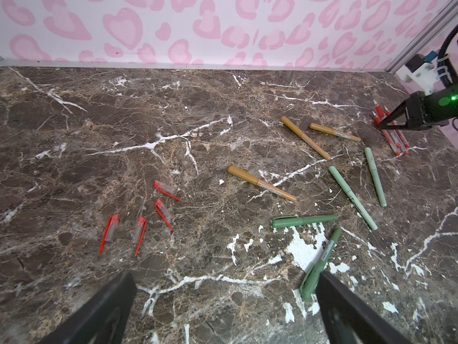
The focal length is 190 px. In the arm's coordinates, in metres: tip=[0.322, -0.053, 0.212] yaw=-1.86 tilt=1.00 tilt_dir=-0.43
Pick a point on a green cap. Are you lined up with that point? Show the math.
Green cap: pixel (286, 221)
Going straight down, the gripper lands at: (190, 288)
Error right in the image ≈ 0.158 m
Error up in the image ≈ 0.093 m
Image right, in the arm's axes = (cos(yaw), sin(yaw)) = (cos(-1.86), sin(-1.86)) = (-0.285, -0.958)
Image up, in the arm's axes = (-sin(yaw), cos(yaw)) = (0.958, -0.285)
Move = error right · image right + error up · image up = 0.158 · (-0.285, -0.958) + 0.093 · (0.958, -0.285) = (0.044, -0.178) m
Goal = tip + move = (0.322, -0.053) + (0.044, -0.178) = (0.366, -0.231) m
Distance to move = √(0.044² + (-0.178)²) = 0.183 m
Lined up (within 0.02 m)? 0.183 ≥ 0.02, so no
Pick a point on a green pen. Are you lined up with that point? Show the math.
Green pen: pixel (334, 172)
Going straight down, the gripper lands at: (190, 288)
Error right in the image ≈ 0.288 m
Error up in the image ≈ 0.197 m
Image right, in the arm's axes = (cos(yaw), sin(yaw)) = (cos(-1.86), sin(-1.86)) = (-0.285, -0.958)
Image up, in the arm's axes = (-sin(yaw), cos(yaw)) = (0.958, -0.285)
Move = error right · image right + error up · image up = 0.288 · (-0.285, -0.958) + 0.197 · (0.958, -0.285) = (0.107, -0.332) m
Goal = tip + move = (0.322, -0.053) + (0.107, -0.332) = (0.429, -0.385) m
Distance to move = √(0.107² + (-0.332)²) = 0.349 m
Lined up (within 0.02 m)? 0.349 ≥ 0.02, so no
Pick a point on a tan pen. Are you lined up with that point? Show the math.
Tan pen: pixel (285, 119)
Going straight down, the gripper lands at: (190, 288)
Error right in the image ≈ 0.193 m
Error up in the image ≈ 0.317 m
Image right, in the arm's axes = (cos(yaw), sin(yaw)) = (cos(-1.86), sin(-1.86)) = (-0.285, -0.958)
Image up, in the arm's axes = (-sin(yaw), cos(yaw)) = (0.958, -0.285)
Move = error right · image right + error up · image up = 0.193 · (-0.285, -0.958) + 0.317 · (0.958, -0.285) = (0.249, -0.275) m
Goal = tip + move = (0.322, -0.053) + (0.249, -0.275) = (0.571, -0.328) m
Distance to move = √(0.249² + (-0.275)²) = 0.371 m
Lined up (within 0.02 m)? 0.371 ≥ 0.02, so no
